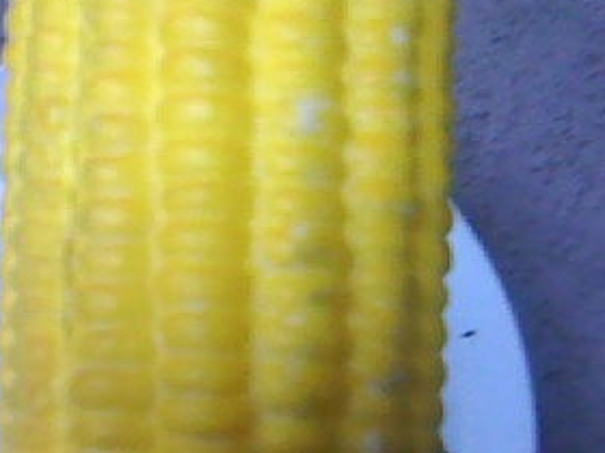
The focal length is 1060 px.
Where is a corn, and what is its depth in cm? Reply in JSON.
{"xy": [219, 376], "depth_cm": 8.6}
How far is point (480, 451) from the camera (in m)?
0.25
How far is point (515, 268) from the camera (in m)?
0.28
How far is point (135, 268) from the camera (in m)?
0.09
